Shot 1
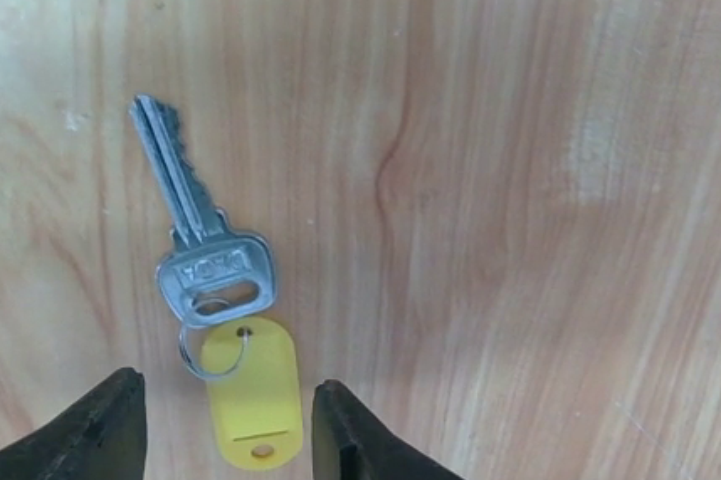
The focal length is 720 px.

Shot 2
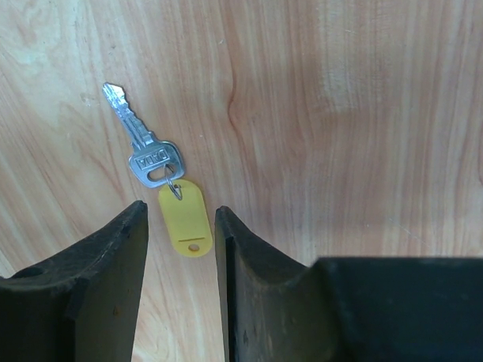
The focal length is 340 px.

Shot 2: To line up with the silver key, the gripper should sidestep left.
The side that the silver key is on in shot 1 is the left.
